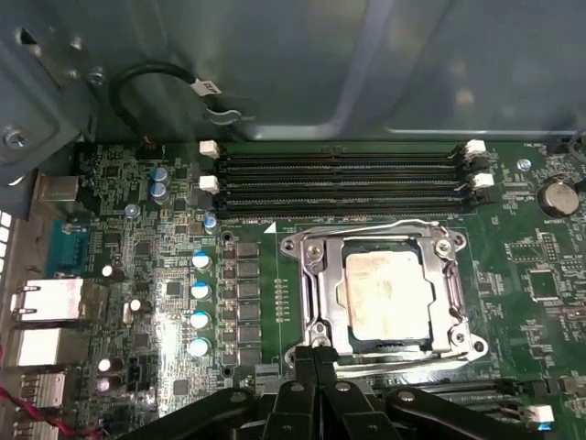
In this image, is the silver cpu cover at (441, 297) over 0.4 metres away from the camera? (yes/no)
No.
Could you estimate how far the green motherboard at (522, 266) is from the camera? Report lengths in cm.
19.9 centimetres.
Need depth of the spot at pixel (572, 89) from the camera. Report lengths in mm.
182 millimetres.
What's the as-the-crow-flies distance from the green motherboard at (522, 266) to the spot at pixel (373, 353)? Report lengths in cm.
10.0 centimetres.
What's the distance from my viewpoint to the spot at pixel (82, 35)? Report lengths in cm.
13.5 centimetres.
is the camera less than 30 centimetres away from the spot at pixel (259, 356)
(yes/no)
Yes.
